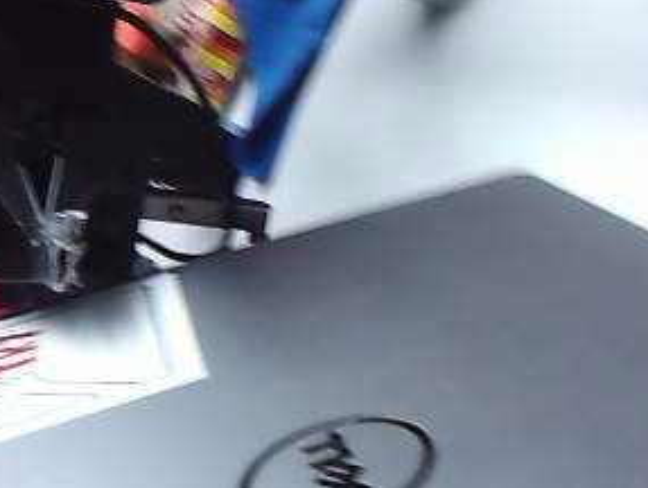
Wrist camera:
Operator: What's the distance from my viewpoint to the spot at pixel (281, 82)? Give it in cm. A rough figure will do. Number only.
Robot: 73
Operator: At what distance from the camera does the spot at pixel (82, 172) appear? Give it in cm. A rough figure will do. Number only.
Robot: 33
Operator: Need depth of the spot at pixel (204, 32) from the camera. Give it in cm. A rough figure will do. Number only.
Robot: 84
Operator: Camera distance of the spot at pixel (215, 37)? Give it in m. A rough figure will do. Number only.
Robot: 0.84
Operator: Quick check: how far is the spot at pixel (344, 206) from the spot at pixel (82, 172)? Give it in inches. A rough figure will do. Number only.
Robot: 10
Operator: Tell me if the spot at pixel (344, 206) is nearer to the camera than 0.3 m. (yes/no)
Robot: No
